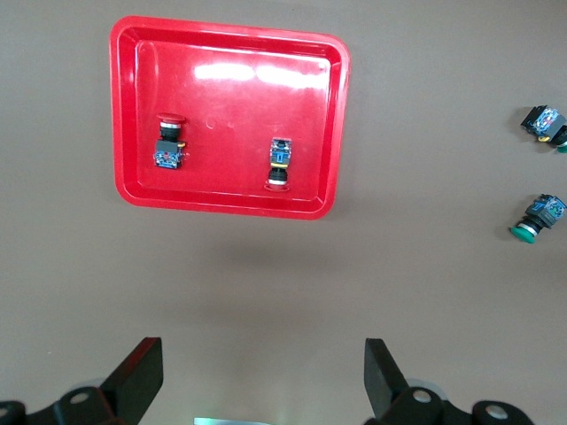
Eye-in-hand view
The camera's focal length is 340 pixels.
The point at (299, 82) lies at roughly 506mm from the camera.
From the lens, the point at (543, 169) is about 545mm away.
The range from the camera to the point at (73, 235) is 562mm.
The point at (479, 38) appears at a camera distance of 494mm.
